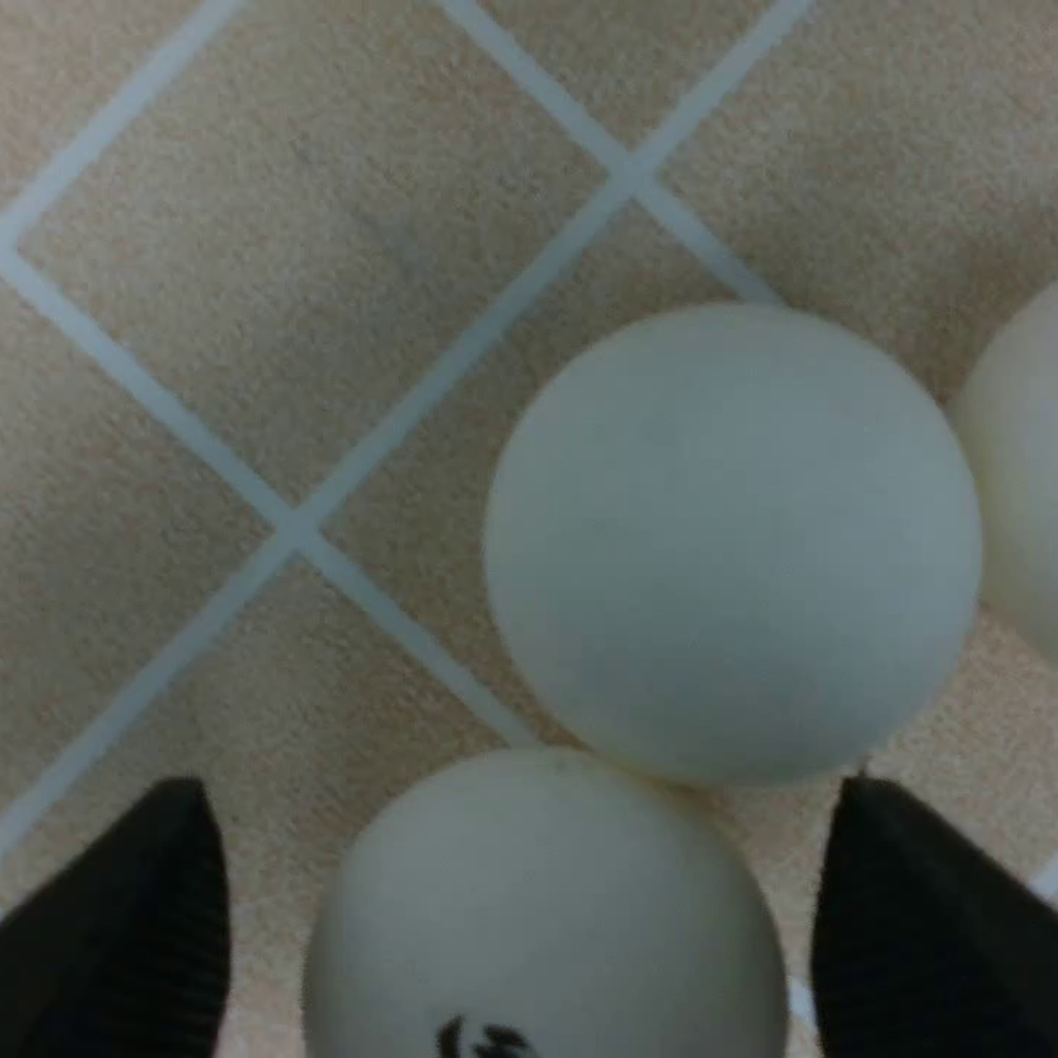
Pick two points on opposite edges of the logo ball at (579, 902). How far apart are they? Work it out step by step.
True size: about 3.4 cm
Edges: (322, 902), (766, 902)
Size in pixels = 766 - 322 = 444 px
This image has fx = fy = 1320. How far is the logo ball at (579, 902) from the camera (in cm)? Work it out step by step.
Depth = focal length * true size / size in pixels = 1320 * 3.4 / 444 = 10.1 cm
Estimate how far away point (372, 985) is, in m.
0.094
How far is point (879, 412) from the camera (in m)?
0.097
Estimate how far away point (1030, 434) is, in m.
0.103
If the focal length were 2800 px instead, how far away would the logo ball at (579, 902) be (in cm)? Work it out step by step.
Depth = focal length * true size / size in pixels = 2800 * 3.4 / 444 = 21.4 cm
